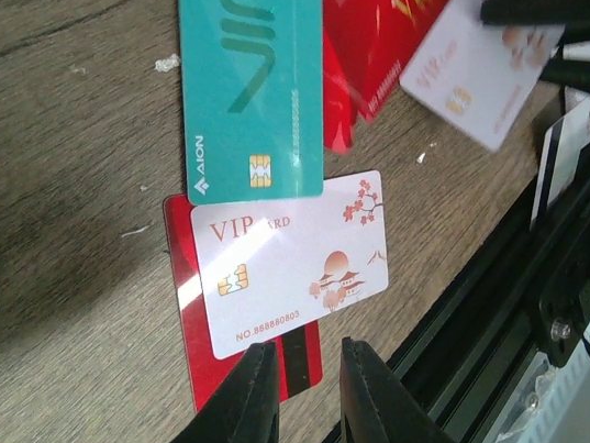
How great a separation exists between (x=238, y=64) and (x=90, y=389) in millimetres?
111

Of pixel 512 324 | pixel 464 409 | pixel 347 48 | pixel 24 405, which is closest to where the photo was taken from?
pixel 24 405

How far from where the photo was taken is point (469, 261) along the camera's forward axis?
0.24m

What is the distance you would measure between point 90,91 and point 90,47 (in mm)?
12

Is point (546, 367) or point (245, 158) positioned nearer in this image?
point (245, 158)

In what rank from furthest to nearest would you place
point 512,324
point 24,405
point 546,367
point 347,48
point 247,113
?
point 546,367 > point 512,324 > point 347,48 > point 247,113 > point 24,405

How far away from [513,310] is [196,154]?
22.1 centimetres

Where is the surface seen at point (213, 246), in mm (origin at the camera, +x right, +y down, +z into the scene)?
(-27, 8, 144)

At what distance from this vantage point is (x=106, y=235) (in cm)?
12.6

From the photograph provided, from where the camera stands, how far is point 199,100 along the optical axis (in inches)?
5.35

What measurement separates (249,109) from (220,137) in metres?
0.01

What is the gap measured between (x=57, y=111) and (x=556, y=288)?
0.28 meters

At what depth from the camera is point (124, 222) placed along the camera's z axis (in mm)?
129

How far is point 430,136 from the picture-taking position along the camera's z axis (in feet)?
0.66

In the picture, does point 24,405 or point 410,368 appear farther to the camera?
point 410,368

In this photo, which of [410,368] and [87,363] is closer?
[87,363]

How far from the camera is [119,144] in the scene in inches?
4.94

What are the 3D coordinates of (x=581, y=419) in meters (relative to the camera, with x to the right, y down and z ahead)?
(0.224, 0.155, 0.330)

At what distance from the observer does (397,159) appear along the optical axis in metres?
0.19

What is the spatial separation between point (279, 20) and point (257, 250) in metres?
0.08

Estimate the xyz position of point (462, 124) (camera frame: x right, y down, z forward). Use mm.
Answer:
(78, -45, 196)

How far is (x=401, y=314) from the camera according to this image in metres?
0.20

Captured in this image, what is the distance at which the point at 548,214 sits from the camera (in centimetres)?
28.5
